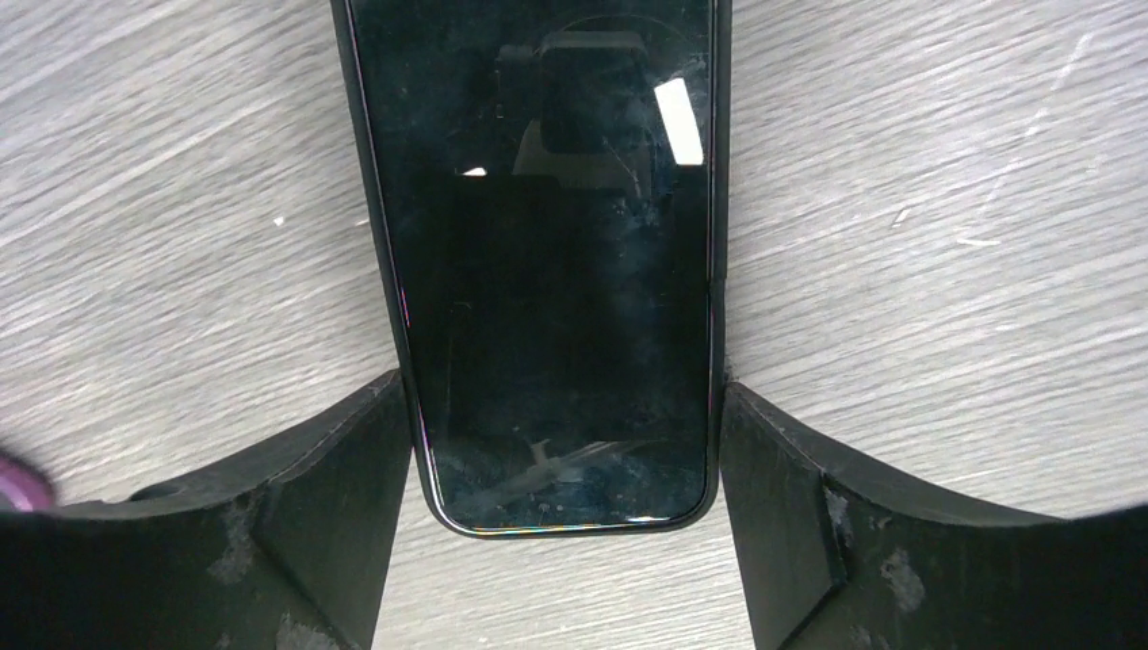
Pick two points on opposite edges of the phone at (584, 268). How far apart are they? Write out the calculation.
Actual span ≈ 7.5 cm
Edges: (381, 268), (724, 268)
Apparent span = 724 - 381 = 343 px
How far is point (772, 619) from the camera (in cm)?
10.5
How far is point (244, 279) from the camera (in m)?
0.154
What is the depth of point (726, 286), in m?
0.143
